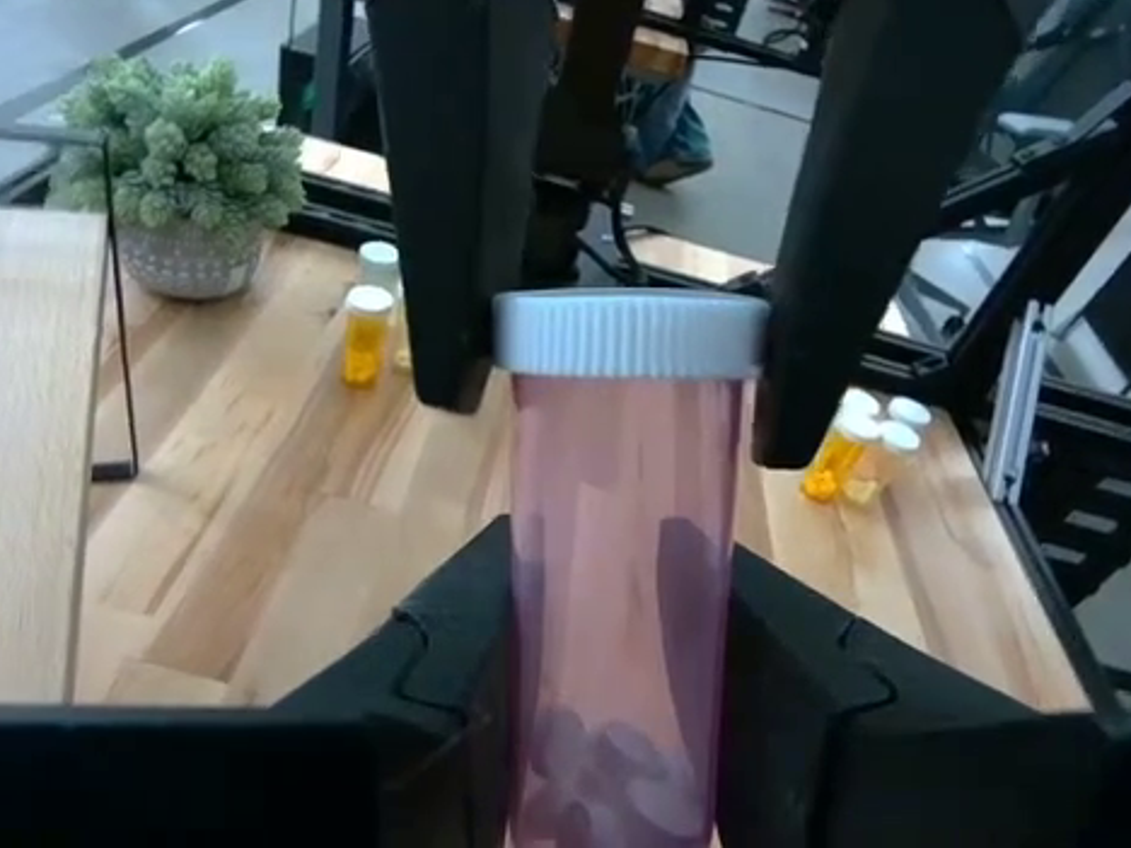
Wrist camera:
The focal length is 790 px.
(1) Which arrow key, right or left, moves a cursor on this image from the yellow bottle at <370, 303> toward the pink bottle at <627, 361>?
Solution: right
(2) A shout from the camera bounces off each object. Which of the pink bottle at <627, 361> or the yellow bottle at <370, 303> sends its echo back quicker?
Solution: the pink bottle
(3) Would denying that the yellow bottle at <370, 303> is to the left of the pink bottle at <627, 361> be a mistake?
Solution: yes
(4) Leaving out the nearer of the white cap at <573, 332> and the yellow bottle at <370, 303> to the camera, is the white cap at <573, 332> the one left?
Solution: no
